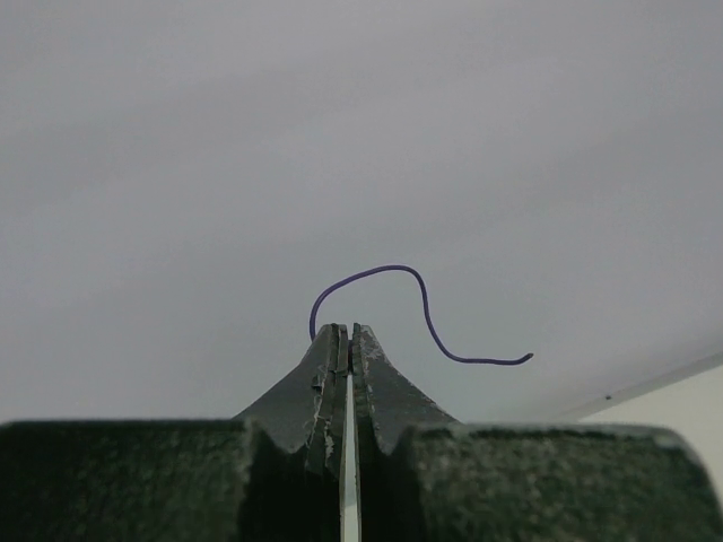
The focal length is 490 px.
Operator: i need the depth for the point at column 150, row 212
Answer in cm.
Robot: I'd estimate 43 cm.
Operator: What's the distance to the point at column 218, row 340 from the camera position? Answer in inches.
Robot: Depth: 20 in.
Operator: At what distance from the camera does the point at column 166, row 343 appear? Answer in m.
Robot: About 0.50 m from the camera.
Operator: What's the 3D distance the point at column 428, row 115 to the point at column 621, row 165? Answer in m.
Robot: I'd say 0.23 m.
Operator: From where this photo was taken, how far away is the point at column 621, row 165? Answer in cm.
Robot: 52 cm or so.
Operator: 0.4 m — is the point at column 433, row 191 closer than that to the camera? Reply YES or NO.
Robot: NO.
